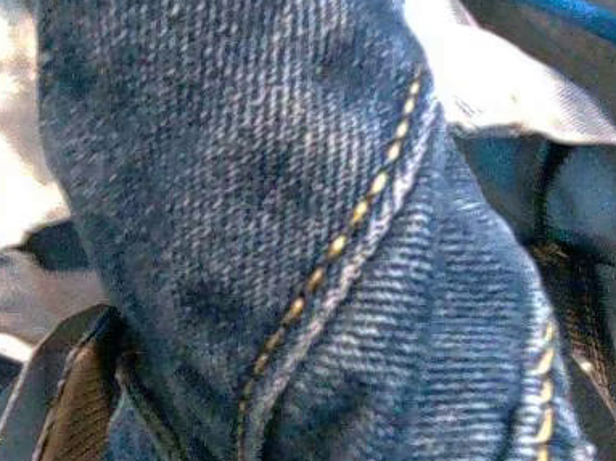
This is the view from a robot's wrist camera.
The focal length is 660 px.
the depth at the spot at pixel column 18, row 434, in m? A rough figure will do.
About 0.07 m
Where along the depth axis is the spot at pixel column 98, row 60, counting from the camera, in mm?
About 71 mm
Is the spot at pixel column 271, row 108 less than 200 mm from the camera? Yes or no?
Yes
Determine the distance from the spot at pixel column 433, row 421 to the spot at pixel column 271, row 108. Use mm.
About 35 mm
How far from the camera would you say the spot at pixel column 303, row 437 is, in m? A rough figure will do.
About 0.06 m
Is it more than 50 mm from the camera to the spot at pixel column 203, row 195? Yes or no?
Yes
